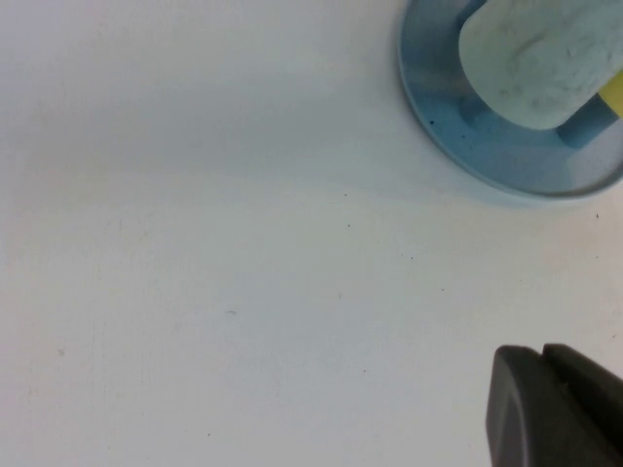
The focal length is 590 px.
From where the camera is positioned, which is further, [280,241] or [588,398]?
[280,241]

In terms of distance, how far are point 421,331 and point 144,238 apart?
163mm

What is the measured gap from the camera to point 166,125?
34.3cm

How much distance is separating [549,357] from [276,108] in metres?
0.288

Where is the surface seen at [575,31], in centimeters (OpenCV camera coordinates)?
(12.4, -9.8, 27.5)

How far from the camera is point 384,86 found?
39.4 centimetres

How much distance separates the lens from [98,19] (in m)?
0.355

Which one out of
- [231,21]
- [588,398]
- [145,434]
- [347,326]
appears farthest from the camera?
[231,21]

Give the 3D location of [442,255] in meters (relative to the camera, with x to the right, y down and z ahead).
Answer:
(0.082, 0.009, 0.359)

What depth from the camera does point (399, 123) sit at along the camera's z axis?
15.20 inches

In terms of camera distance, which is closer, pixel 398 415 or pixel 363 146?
pixel 398 415

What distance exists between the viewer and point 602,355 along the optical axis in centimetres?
36.3

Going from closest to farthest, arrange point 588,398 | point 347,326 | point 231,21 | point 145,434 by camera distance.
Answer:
point 588,398 < point 145,434 < point 347,326 < point 231,21

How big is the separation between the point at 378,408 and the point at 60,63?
263 mm

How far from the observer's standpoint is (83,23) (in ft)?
1.155

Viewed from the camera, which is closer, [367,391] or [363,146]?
[367,391]

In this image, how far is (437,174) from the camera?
37.9cm

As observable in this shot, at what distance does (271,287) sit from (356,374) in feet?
0.217

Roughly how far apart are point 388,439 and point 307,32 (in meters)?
0.261

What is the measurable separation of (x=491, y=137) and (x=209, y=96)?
0.187 meters

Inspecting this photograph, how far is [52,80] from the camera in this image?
1.096 ft

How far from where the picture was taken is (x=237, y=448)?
29.0 cm

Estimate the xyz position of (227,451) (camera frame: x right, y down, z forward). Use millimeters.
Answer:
(-39, 103, 289)
